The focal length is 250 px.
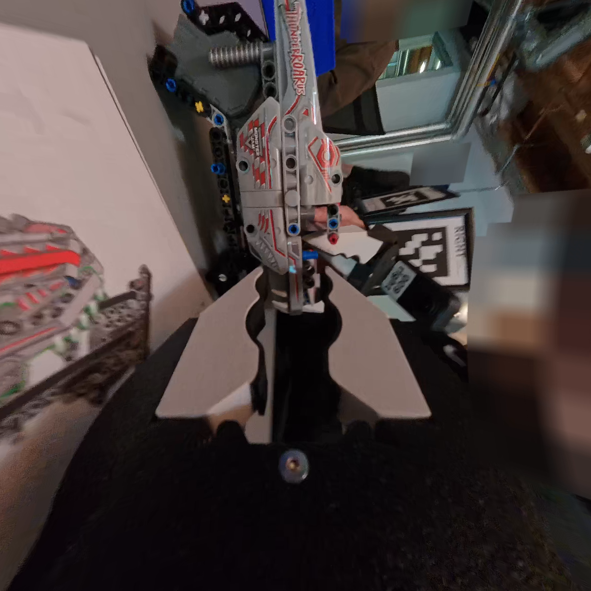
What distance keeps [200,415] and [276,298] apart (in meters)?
0.10

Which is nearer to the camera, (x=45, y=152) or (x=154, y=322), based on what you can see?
(x=45, y=152)

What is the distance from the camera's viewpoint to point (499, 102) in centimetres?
319.3

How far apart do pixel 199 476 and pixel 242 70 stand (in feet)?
0.54

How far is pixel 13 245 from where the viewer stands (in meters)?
0.07

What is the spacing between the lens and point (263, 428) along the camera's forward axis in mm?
258

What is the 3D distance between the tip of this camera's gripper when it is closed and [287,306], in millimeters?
24

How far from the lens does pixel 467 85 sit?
2.94 m

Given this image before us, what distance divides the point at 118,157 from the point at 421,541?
0.496 ft

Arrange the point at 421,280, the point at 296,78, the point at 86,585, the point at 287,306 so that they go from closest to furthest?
the point at 86,585 < the point at 296,78 < the point at 287,306 < the point at 421,280

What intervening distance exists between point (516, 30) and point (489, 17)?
0.29 metres

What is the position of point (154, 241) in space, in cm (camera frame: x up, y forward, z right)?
(2.7, 12.3, -7.0)

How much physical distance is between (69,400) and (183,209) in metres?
0.11

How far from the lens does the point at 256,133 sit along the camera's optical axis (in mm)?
119

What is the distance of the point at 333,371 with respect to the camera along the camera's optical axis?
0.07 meters

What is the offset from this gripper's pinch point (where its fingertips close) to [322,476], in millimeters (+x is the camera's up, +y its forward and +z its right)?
(-50, -104, 5)

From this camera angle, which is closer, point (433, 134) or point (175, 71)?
point (175, 71)

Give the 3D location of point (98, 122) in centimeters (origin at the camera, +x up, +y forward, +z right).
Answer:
(6.7, 9.7, -7.7)

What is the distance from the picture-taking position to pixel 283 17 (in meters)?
0.11

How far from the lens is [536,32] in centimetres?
229.9

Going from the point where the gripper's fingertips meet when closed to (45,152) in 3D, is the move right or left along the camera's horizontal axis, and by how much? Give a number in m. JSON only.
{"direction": "left", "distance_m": 0.079}

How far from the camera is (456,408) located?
65 millimetres

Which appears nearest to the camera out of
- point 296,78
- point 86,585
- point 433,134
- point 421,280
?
point 86,585

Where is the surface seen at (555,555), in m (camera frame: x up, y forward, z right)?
(-0.214, 0.204, 0.214)

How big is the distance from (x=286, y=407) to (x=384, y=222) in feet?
2.15

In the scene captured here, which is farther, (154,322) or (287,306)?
(287,306)

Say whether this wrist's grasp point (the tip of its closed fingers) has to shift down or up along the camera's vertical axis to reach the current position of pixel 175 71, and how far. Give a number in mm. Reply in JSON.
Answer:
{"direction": "up", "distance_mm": 98}
